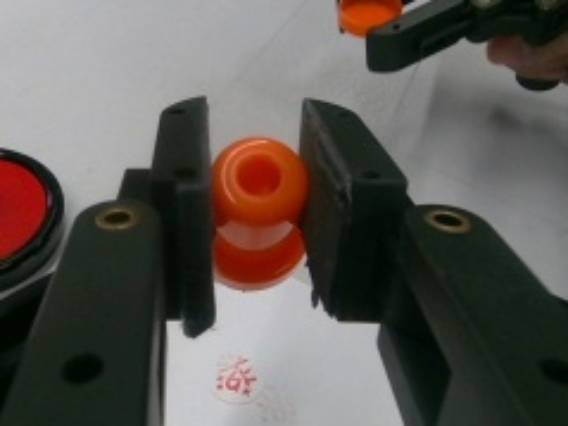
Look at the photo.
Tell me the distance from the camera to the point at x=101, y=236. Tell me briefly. The camera is 6.5 cm from the point at x=101, y=236.
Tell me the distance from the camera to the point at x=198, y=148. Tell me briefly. The camera is 8.1 cm from the point at x=198, y=148.
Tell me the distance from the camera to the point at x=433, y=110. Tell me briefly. The camera is 32.9 cm from the point at x=433, y=110.
